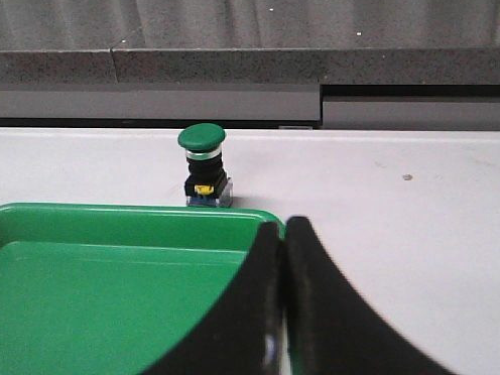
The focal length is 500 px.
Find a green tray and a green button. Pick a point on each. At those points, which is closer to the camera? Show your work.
Green tray: pixel (73, 288), depth ≈ 35.7 cm
Green button: pixel (203, 137), depth ≈ 39.4 cm
Comparison: 35.7 < 39.4
Closer to the camera: green tray
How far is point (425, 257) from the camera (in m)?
0.371
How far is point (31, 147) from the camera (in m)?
0.552
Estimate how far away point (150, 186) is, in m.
0.473
